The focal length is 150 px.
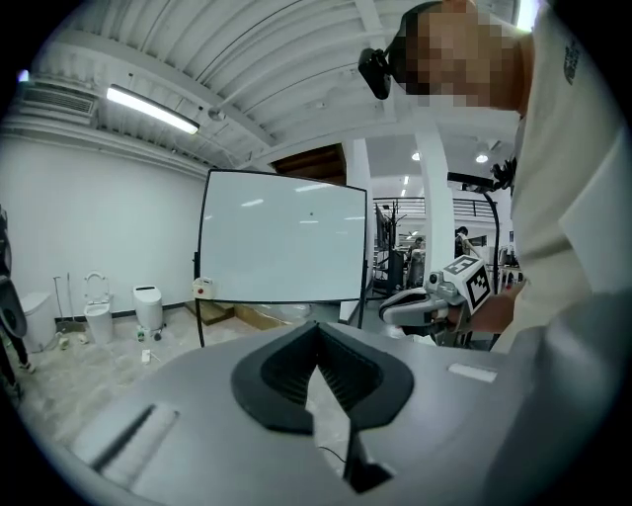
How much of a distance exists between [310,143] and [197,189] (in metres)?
2.385

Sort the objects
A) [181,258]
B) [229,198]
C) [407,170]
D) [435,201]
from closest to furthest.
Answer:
[229,198]
[435,201]
[181,258]
[407,170]

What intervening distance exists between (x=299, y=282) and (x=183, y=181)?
3047 millimetres

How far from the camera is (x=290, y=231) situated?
0.990m

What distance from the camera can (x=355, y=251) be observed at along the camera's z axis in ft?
3.687

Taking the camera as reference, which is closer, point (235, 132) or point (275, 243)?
point (275, 243)

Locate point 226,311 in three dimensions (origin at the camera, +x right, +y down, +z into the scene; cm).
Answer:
(-142.6, 97.9, 209.8)

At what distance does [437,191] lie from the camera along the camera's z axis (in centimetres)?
106.4

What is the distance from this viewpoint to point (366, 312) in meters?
2.128

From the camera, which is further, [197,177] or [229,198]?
[197,177]

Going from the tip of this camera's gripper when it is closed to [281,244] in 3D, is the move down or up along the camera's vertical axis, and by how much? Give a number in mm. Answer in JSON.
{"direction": "up", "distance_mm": 97}

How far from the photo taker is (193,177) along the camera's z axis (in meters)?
2.285

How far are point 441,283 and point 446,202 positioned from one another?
1338mm

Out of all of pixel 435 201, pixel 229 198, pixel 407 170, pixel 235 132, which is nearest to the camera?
pixel 229 198

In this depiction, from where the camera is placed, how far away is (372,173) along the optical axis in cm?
377.2

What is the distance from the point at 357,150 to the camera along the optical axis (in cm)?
193.9

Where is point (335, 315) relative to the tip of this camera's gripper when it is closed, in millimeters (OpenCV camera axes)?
(268, 842, 1846)

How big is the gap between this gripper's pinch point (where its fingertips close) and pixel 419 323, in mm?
187

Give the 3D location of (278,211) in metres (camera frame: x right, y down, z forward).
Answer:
(-0.243, -0.262, 0.964)

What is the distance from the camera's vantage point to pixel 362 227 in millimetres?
1139

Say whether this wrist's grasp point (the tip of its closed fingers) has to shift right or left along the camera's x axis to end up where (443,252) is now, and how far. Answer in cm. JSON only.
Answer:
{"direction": "right", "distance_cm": 109.2}

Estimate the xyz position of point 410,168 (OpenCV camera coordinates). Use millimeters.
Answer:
(2577, -2245, 3341)

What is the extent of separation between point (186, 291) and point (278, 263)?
2.636m

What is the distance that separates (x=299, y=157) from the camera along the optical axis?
7.449ft

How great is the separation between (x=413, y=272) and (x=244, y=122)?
4.517 metres

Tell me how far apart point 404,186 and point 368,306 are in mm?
4129

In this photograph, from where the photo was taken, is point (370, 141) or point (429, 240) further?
point (370, 141)
